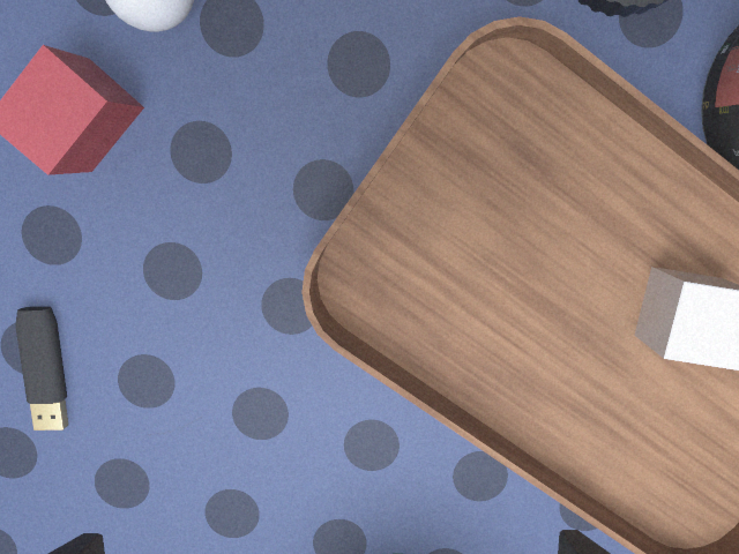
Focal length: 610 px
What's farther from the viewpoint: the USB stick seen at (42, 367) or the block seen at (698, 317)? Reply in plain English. For the USB stick seen at (42, 367) versus the block seen at (698, 317), the deeper object is the USB stick.
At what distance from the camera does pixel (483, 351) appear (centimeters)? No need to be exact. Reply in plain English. Pixel (483, 351) appears at a camera distance of 24cm.
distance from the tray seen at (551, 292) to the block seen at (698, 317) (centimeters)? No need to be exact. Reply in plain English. A straight line from the tray seen at (551, 292) to the block seen at (698, 317) would be 5cm long.
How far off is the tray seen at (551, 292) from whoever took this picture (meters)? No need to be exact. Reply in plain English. The tray seen at (551, 292) lies at roughly 0.23m from the camera.
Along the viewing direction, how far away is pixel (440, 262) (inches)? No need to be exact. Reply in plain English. The z-distance from the camera to pixel (440, 262) is 9in.
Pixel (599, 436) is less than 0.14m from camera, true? no
